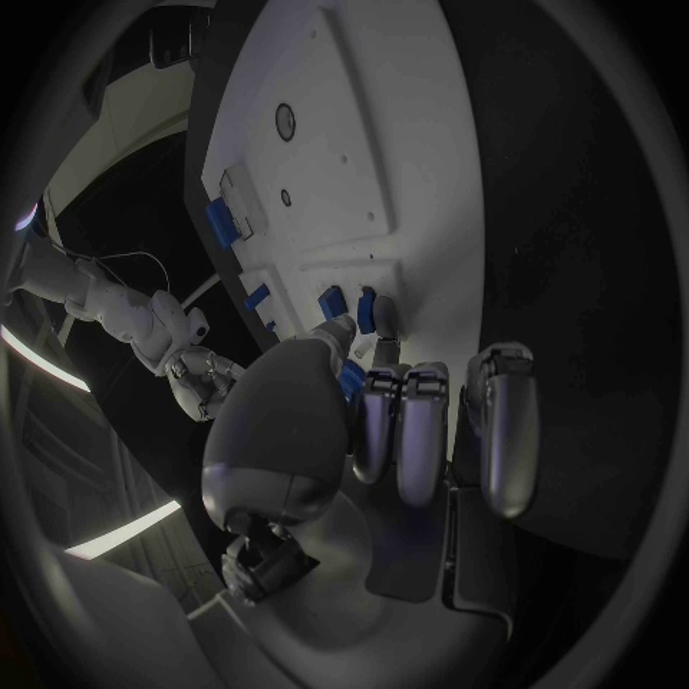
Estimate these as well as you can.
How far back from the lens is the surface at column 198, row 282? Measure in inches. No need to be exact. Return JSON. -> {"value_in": 42}
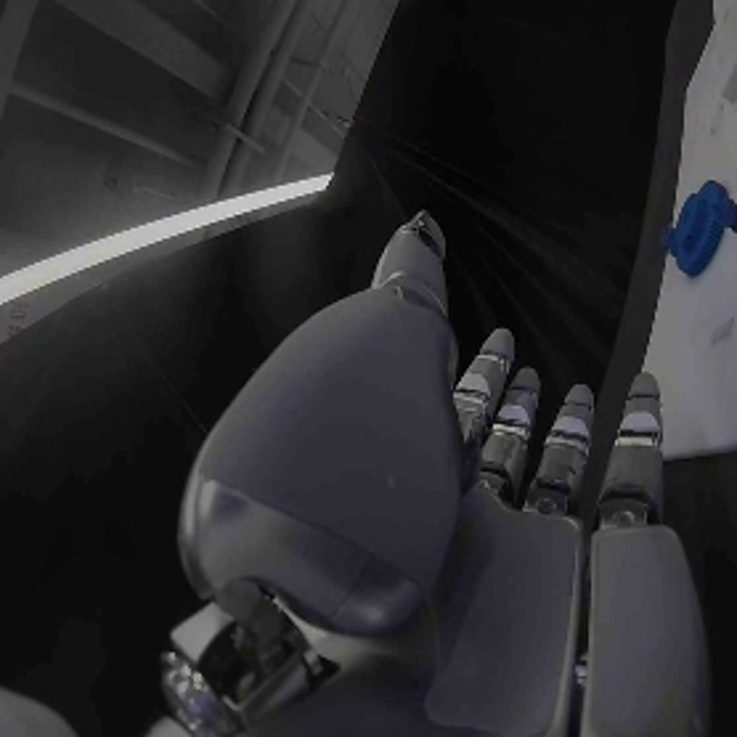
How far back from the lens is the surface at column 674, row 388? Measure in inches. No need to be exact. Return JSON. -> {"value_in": 6}
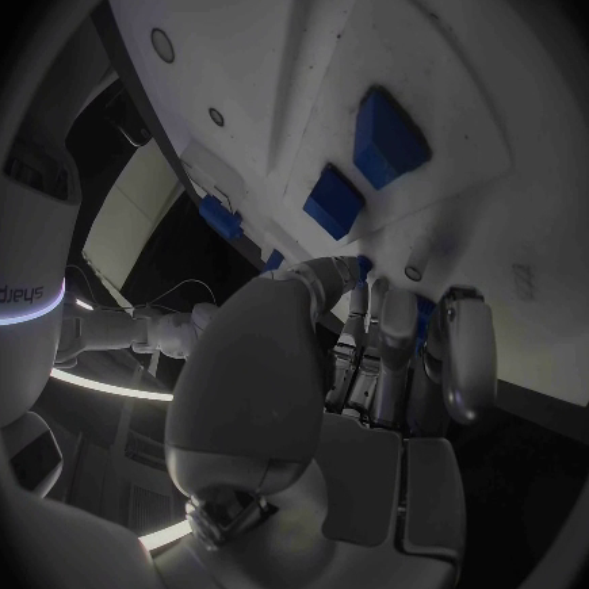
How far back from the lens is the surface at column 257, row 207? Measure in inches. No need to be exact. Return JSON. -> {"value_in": 7}
